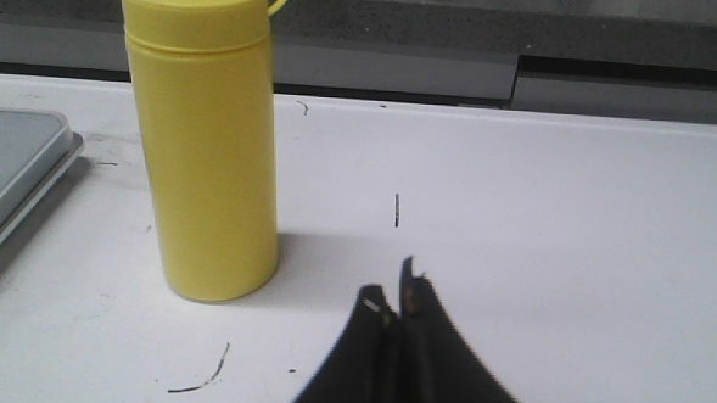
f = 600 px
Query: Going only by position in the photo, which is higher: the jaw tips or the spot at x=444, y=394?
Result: In the photo, the jaw tips appear higher than the spot at x=444, y=394.
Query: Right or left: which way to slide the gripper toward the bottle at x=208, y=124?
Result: My answer: left.
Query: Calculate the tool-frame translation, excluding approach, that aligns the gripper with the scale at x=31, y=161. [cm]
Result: It's 21.5 cm left and 5.3 cm down.
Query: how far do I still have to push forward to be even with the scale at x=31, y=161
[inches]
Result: It's 9.3 in.
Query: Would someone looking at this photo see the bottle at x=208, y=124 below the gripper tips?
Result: No.
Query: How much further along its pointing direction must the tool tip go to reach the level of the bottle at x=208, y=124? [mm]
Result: About 156 mm along the axis.
